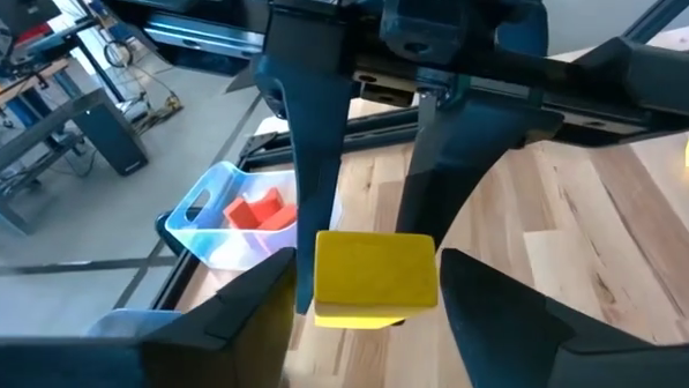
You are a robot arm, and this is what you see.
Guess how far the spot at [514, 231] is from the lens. ~38.5 cm
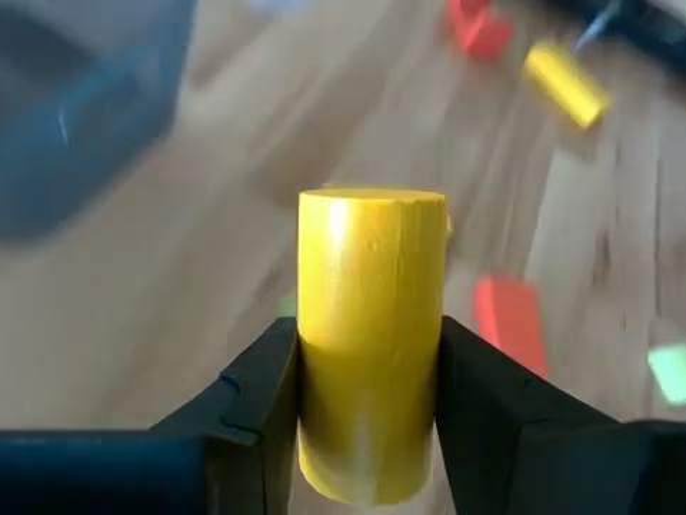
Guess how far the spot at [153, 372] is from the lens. ~19.3 cm
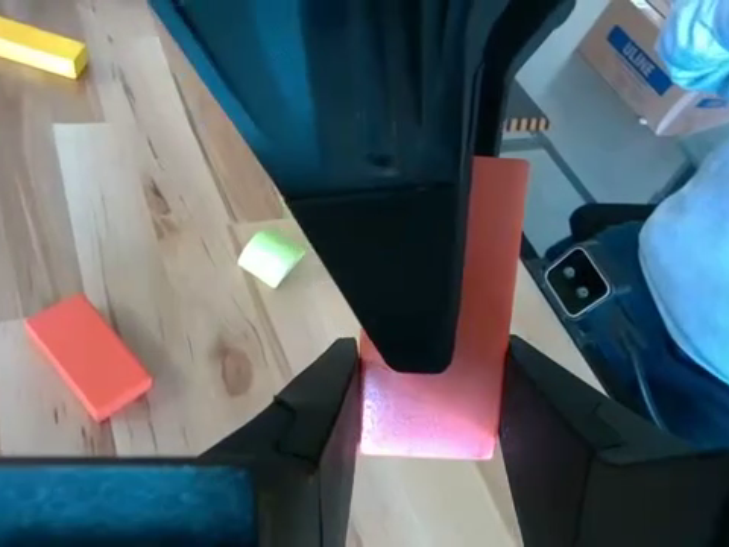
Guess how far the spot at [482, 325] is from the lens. ~9.2 cm
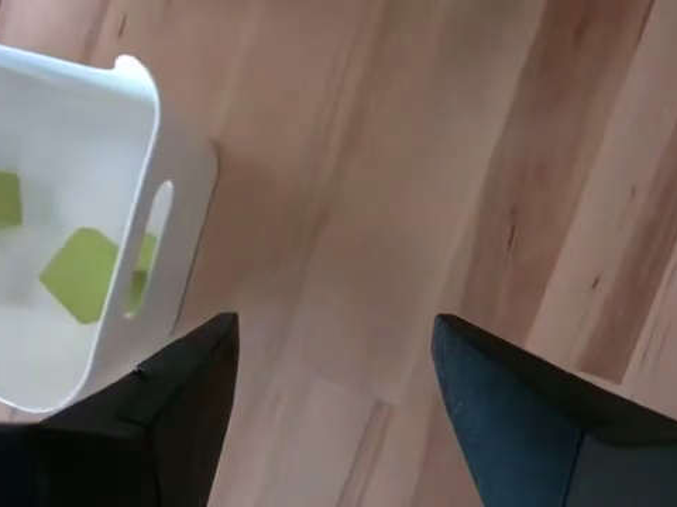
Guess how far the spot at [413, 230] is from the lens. ~22.4 cm
